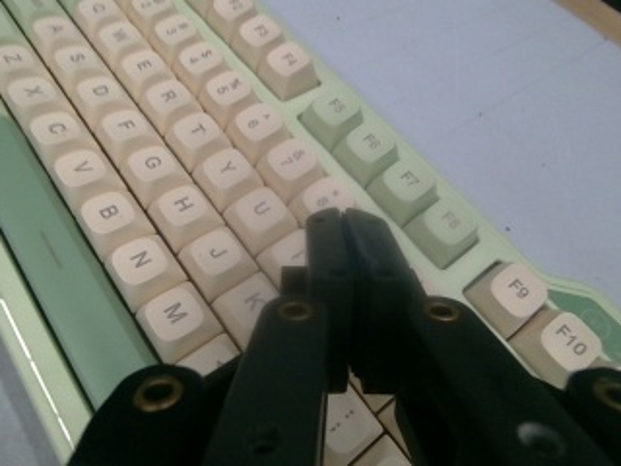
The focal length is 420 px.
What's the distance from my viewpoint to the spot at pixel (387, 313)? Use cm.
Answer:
about 8 centimeters
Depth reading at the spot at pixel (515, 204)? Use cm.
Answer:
about 20 centimeters
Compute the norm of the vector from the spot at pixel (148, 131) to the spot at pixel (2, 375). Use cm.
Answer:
about 9 centimeters
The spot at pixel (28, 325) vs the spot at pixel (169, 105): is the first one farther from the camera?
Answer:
no
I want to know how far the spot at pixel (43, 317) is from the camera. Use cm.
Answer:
about 11 centimeters
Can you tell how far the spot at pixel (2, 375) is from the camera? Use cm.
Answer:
about 12 centimeters
